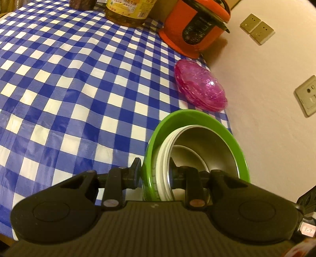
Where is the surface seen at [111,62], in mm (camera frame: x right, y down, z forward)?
(-103, -151, 321)

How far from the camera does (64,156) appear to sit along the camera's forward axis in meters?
0.181

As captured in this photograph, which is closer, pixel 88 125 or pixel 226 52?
pixel 88 125

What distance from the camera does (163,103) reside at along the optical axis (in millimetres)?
336

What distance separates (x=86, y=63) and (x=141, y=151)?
223 mm

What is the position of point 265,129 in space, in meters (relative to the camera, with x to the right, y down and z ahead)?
(0.315, 0.012, 0.329)

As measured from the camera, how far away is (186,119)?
0.169 m

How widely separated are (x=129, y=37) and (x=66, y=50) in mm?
220

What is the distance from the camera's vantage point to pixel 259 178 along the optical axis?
309 millimetres

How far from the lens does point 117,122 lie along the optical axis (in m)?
0.255

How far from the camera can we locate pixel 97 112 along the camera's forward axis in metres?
0.244

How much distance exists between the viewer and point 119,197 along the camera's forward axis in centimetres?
6.6

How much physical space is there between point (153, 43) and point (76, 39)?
0.265 metres

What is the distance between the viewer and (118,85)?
29.9 centimetres

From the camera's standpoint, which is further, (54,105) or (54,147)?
(54,105)

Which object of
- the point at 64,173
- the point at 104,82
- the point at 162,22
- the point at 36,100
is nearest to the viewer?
the point at 64,173

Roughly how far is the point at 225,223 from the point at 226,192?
24mm

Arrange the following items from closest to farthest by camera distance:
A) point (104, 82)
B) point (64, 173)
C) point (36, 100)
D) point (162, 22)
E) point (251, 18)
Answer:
point (64, 173), point (36, 100), point (104, 82), point (251, 18), point (162, 22)

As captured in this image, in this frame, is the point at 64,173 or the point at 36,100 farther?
the point at 36,100

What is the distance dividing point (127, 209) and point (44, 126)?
0.684 feet

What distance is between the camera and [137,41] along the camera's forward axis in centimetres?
42.1

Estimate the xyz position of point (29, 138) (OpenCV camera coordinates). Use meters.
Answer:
(-0.189, 0.022, 0.163)

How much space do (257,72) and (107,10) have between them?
0.567 m
